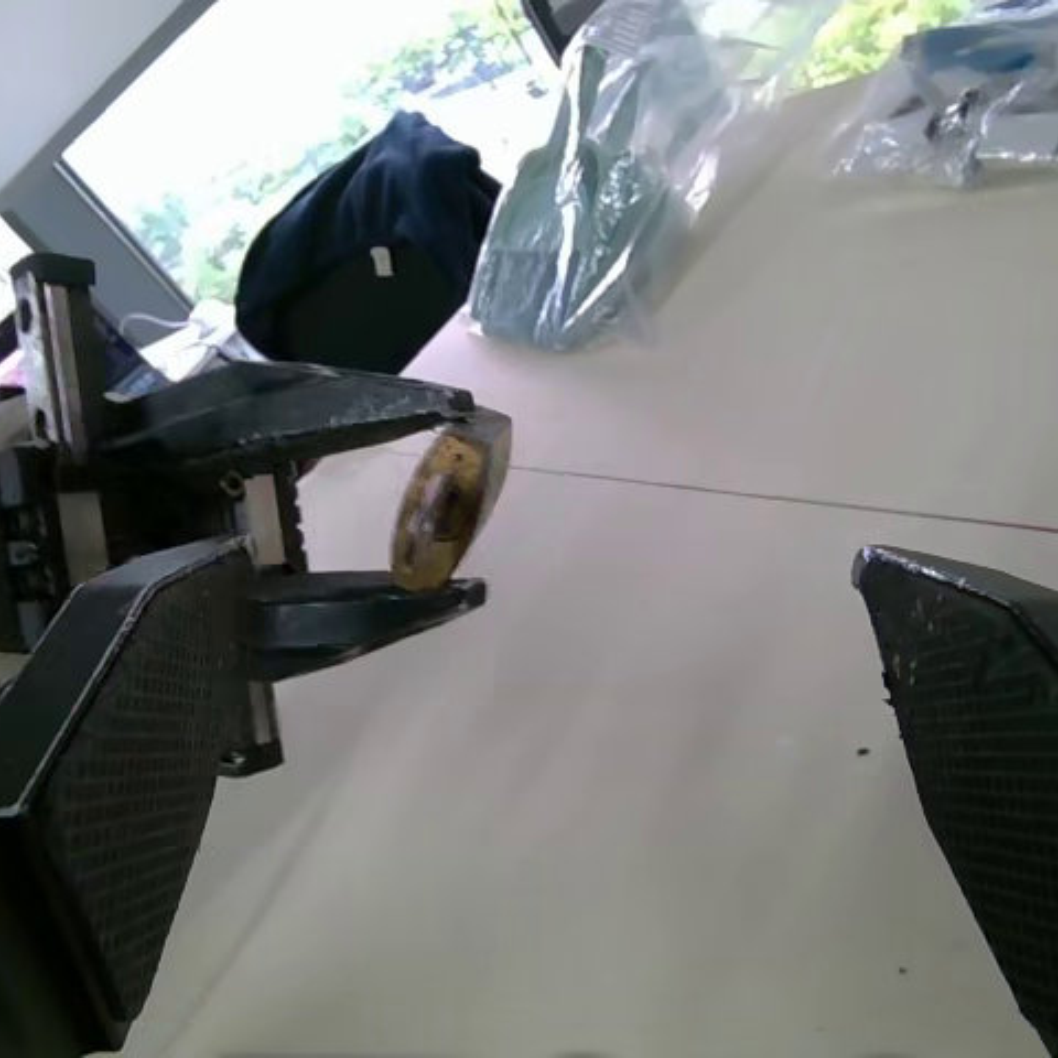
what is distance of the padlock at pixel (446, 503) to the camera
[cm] 13 cm
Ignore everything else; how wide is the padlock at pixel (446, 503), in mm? 13 mm
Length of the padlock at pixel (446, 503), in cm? 3 cm
